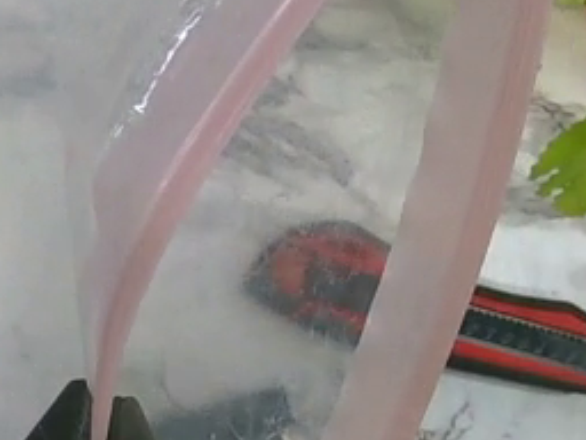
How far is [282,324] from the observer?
0.326 metres

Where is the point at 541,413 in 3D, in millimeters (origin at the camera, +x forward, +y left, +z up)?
(357, -93, -74)

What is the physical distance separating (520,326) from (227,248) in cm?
11.0

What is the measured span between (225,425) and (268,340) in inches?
1.35

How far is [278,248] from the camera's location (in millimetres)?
328

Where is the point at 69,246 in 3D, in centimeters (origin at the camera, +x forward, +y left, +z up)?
(30.4, 7.7, -0.9)

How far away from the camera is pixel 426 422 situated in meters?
0.341

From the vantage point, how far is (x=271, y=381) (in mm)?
322

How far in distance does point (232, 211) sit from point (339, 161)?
0.046m

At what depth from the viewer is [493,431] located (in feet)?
1.147

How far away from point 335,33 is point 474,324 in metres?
0.118

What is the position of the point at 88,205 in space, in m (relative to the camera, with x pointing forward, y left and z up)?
(0.306, 0.071, 0.005)

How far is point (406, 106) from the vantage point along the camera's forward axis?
0.353 meters

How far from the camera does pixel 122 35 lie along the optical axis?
32.0 centimetres

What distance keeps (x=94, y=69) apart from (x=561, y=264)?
0.193 meters

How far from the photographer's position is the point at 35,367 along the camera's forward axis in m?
0.295

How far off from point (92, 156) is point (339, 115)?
0.094 metres

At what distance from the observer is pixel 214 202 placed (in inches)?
12.73
